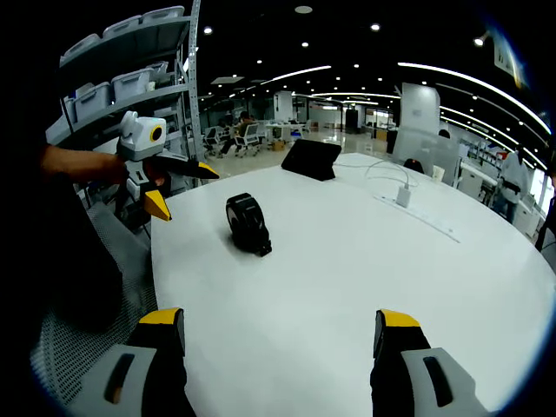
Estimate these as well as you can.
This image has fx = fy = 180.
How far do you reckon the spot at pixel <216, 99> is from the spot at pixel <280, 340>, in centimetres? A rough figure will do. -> Roughly 614 centimetres.
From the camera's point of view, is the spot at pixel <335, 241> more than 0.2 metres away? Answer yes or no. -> yes
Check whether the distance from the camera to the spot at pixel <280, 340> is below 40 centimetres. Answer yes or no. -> yes
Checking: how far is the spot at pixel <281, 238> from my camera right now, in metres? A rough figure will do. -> It's 0.35 metres away.
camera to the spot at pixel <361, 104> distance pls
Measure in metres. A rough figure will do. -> Roughly 4.28 metres.
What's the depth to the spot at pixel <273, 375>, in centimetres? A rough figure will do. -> 14 centimetres from the camera.
